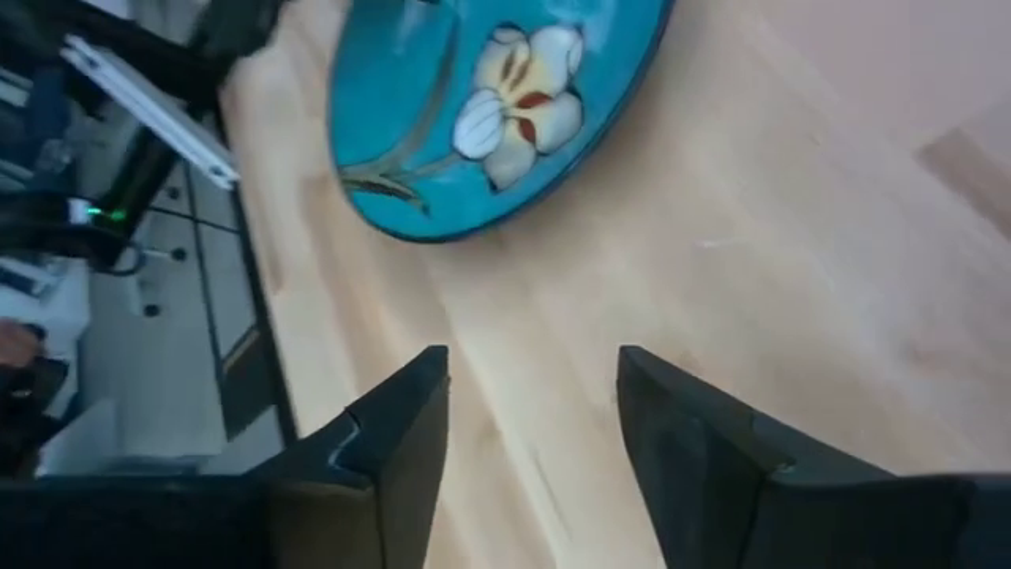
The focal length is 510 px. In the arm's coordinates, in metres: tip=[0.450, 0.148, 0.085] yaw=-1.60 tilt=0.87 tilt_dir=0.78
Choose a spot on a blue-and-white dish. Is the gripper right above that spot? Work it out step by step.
Blue-and-white dish: at (482, 86)
Where the gripper would land: (698, 373)
Offset right in the picture: about -0.093 m
Offset up in the picture: about 0.141 m
Picture right, in the arm's axes = (cos(yaw), sin(yaw)) = (cos(-1.60), sin(-1.60)) = (-0.029, -1.000)
Picture up, in the arm's axes = (-sin(yaw), cos(yaw)) = (1.000, -0.029)
Move = offset right * picture right + offset up * picture up = -0.093 * (-0.029, -1.000) + 0.141 * (1.000, -0.029) = (0.144, 0.089) m
New position = tip + move = (0.450, 0.148) + (0.144, 0.089) = (0.594, 0.237) m
Distance to move = sqrt(0.144^2 + 0.089^2) = 0.169 m
Lined up (within 0.02 m)? 0.169 >= 0.02, so no
